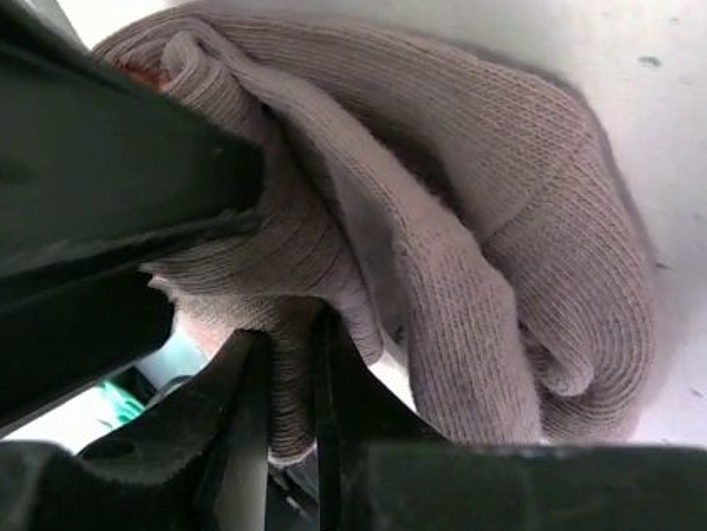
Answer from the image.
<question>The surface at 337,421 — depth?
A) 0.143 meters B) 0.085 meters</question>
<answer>B)</answer>
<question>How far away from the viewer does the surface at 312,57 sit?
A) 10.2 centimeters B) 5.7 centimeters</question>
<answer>A)</answer>
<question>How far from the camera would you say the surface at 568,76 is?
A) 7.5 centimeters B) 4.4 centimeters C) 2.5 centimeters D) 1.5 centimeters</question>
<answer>A)</answer>
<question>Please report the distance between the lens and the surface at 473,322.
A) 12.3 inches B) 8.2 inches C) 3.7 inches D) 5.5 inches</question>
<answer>C)</answer>
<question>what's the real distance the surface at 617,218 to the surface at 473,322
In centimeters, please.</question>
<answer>2.4 centimeters</answer>
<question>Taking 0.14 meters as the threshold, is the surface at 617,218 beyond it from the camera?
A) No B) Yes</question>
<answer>A)</answer>
